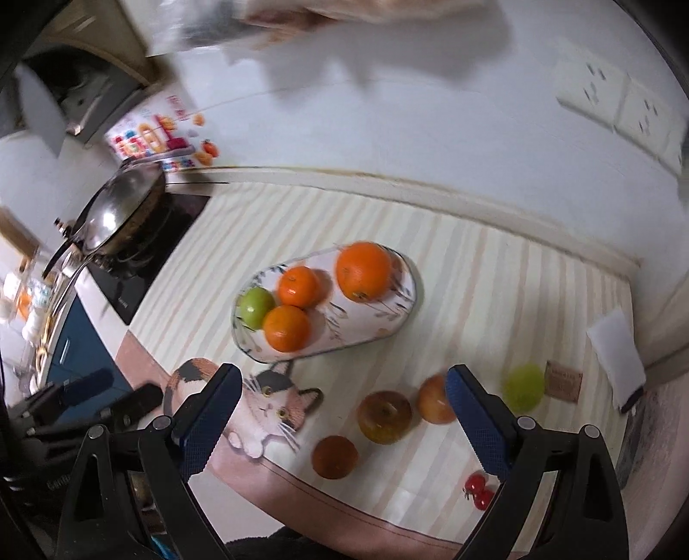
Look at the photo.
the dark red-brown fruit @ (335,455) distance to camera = 25.6 centimetres.
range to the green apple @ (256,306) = 36.0 centimetres.
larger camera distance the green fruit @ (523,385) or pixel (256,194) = Pixel (256,194).
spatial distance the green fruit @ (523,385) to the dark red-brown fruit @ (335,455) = 23.0 centimetres.
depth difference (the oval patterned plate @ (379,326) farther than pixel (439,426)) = 6.6 centimetres.
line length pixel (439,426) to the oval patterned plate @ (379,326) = 15.5 centimetres.
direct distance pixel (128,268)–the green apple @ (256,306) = 55.0 centimetres.
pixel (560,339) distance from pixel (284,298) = 41.5 centimetres.
